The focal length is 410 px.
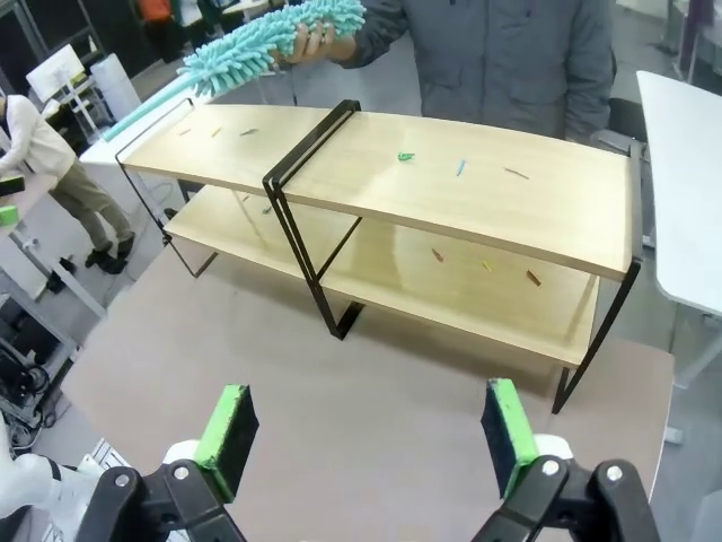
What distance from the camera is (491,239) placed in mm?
372

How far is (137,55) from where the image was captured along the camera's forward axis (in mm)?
5015

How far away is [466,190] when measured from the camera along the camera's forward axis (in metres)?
0.42

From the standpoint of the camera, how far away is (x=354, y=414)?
636 mm

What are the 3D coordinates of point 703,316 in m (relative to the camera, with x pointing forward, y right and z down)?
(1.301, 1.456, 0.164)

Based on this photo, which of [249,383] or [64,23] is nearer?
[249,383]

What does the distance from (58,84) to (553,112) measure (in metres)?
5.32

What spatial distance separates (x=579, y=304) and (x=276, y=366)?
1.691 feet

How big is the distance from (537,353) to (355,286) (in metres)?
0.27

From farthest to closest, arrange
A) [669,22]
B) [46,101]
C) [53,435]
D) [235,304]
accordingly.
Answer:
[46,101] > [669,22] > [53,435] > [235,304]

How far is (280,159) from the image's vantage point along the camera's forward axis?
1.724 feet

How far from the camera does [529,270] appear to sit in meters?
0.55

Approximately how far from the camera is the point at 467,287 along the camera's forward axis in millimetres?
555

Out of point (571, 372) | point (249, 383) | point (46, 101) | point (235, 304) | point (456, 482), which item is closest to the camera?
point (456, 482)

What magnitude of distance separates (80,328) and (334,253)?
227.3 centimetres

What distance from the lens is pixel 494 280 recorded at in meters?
0.55

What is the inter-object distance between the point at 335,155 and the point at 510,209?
9.19 inches

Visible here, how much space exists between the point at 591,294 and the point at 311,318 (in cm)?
49.6

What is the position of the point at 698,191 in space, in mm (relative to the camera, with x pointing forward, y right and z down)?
(762, 850, -219)

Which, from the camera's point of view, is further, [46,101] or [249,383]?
[46,101]

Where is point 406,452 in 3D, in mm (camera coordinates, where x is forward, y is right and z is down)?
(581, 68, 264)

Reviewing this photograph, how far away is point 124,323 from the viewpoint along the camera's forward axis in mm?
862

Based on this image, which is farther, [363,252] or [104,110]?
[104,110]
